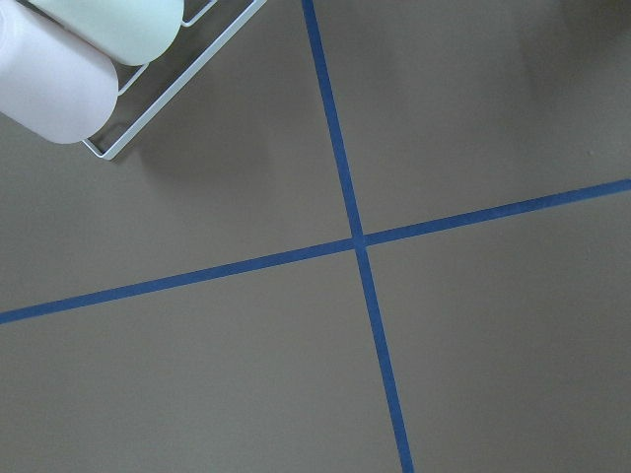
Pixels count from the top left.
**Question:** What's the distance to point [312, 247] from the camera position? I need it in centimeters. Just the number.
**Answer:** 39.6

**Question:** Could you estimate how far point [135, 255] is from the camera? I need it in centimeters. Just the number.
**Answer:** 40.7

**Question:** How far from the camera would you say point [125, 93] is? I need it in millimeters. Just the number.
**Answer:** 402

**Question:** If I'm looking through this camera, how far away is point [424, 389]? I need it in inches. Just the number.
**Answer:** 15.4

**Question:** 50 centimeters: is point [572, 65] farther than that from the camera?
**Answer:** nope

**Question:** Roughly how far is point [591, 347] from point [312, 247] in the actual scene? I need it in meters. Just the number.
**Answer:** 0.247

